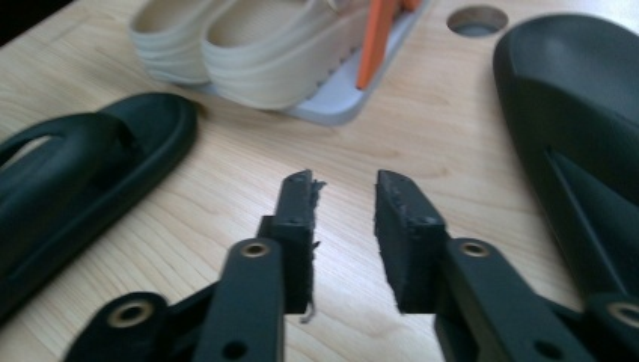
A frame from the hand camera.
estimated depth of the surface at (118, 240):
22.4 centimeters.
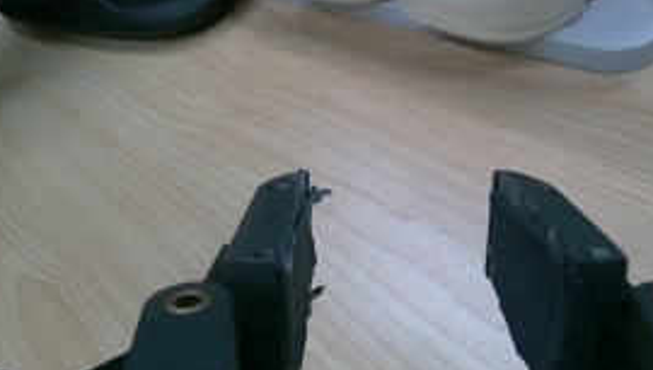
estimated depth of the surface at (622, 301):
7.0 centimeters.
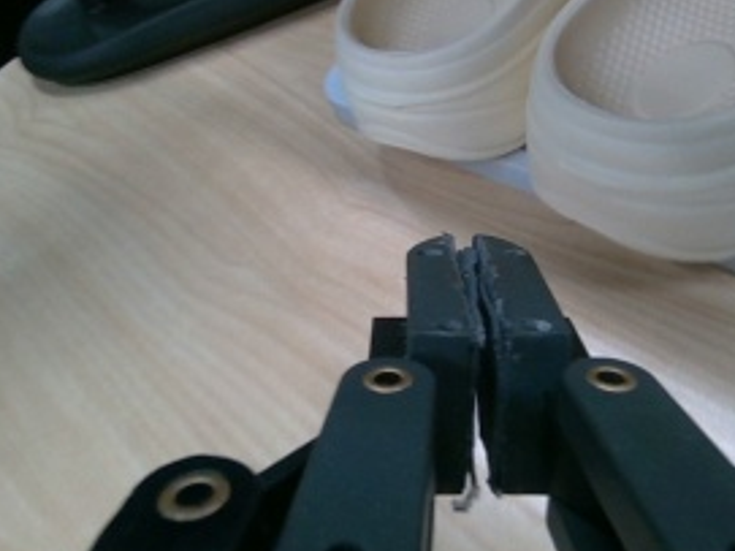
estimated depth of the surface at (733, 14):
17.6 centimeters.
